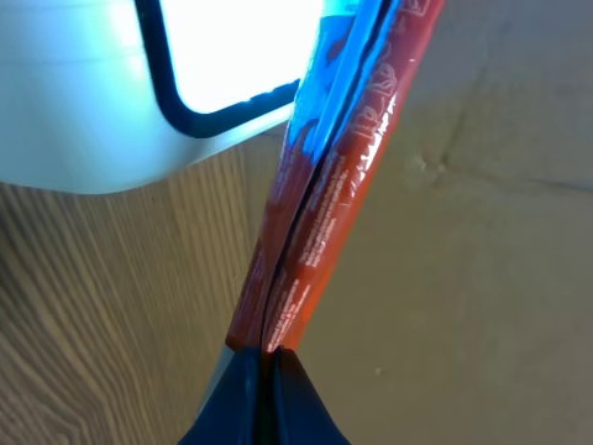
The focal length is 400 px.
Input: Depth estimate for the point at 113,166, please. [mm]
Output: Maybe 91 mm.
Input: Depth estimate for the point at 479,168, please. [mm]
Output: Maybe 215 mm.
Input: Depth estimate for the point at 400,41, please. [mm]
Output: Maybe 79 mm.
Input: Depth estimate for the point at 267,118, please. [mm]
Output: Maybe 119 mm.
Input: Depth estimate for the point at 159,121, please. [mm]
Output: Maybe 90 mm.
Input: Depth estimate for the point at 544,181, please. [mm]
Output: Maybe 205 mm.
